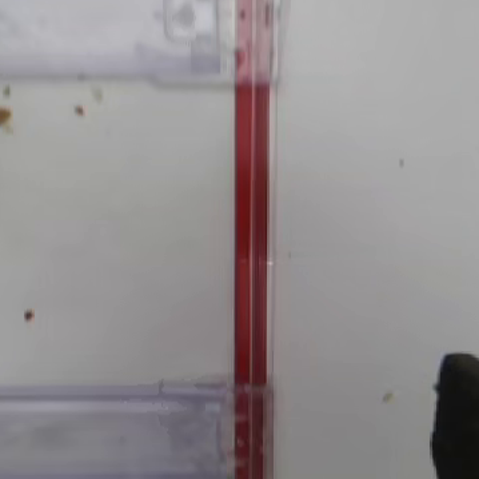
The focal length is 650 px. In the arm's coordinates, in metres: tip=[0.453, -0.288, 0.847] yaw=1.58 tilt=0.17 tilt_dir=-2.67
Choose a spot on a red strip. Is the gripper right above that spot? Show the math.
Red strip: pixel (252, 190)
Spot straight below the gripper: (227, 269)
Error right in the picture ≈ 0.007 m
Error up in the picture ≈ 0.025 m
Picture right, in the arm's axes = (cos(yaw), sin(yaw)) = (cos(1.58), sin(1.58)) = (-0.009, 1.000)
Picture up, in the arm's axes = (-sin(yaw), cos(yaw)) = (-1.000, -0.009)
Move = error right · picture right + error up · picture up = 0.007 · (-0.009, 1.000) + 0.025 · (-1.000, -0.009) = (-0.025, 0.007) m
Goal = tip + move = (0.453, -0.288) + (-0.025, 0.007) = (0.428, -0.281) m
Length of the move = √((-0.025)² + 0.007²) = 0.026 m
Lined up (within 0.02 m)? 0.026 ≥ 0.02, so no
